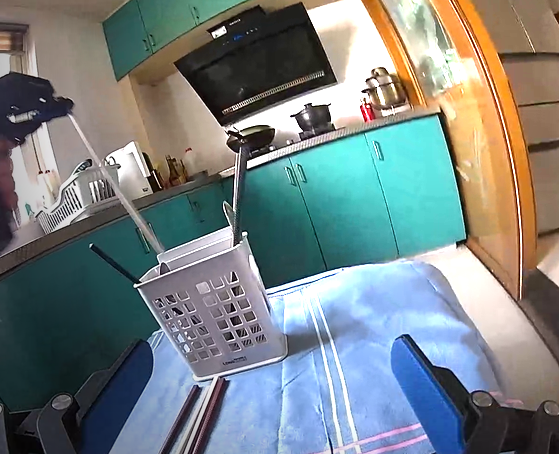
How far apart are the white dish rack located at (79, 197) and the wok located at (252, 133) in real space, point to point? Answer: Approximately 1091mm
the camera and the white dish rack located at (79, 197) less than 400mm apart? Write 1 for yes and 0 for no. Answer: 0
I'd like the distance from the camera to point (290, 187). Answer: Approximately 1570mm
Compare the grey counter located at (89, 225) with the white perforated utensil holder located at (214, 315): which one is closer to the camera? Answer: The white perforated utensil holder
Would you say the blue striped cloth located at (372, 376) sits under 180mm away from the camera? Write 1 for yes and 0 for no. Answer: 0
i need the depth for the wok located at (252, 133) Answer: Approximately 1677mm
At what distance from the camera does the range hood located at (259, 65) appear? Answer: Approximately 1698mm
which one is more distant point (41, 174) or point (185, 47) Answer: Point (185, 47)
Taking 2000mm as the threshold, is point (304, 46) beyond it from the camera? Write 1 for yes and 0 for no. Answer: 0
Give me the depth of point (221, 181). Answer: Approximately 1637mm
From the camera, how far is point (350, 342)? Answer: Approximately 320mm
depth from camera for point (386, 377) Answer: Approximately 246mm
